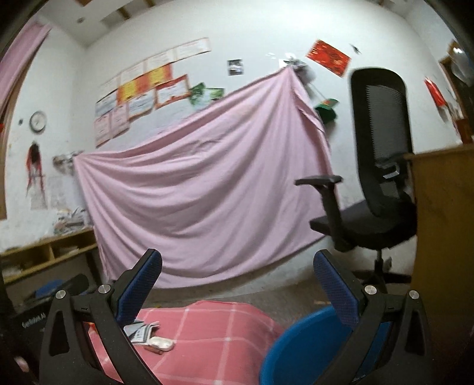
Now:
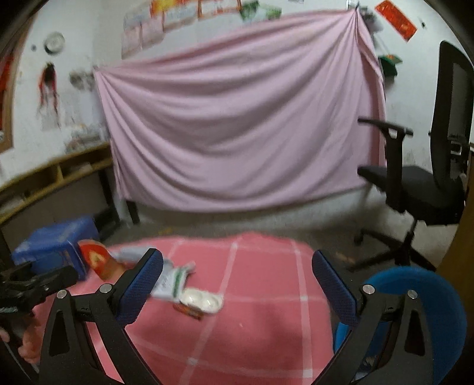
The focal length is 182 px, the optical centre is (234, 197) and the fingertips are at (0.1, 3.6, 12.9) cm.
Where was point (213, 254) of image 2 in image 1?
[172, 316]
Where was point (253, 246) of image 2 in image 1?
[200, 309]
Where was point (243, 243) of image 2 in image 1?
[194, 307]
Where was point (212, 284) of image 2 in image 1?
[170, 334]
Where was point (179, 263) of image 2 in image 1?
[149, 322]
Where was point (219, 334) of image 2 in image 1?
[169, 362]
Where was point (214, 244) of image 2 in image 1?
[175, 310]
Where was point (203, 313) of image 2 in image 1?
[162, 350]
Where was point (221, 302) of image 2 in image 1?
[172, 344]
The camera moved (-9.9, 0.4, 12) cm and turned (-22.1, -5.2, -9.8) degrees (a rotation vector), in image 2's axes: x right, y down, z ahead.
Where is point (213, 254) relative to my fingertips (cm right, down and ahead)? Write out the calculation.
In image 1: (172, 316)
Lens distortion: too large to triangulate
Estimated depth: about 28.3 cm
Right of the camera: about -3.5 cm
Down from the camera: about 9.1 cm
From the fingertips = (right, down, depth) - fingertips = (-3.5, 9.1, 28.3) - (0.1, 3.6, 12.9) = (-3.6, 5.5, 15.4) cm
Is that point where the fingertips would close? no
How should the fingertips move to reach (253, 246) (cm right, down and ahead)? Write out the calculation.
In image 1: (200, 309)
Lens distortion: too large to triangulate
Estimated depth: about 29.3 cm
Right of the camera: about 3.0 cm
Down from the camera: about 8.1 cm
From the fingertips = (right, down, depth) - fingertips = (3.0, 8.1, 29.3) - (0.1, 3.6, 12.9) = (2.9, 4.5, 16.4) cm
Is that point where the fingertips would close? no
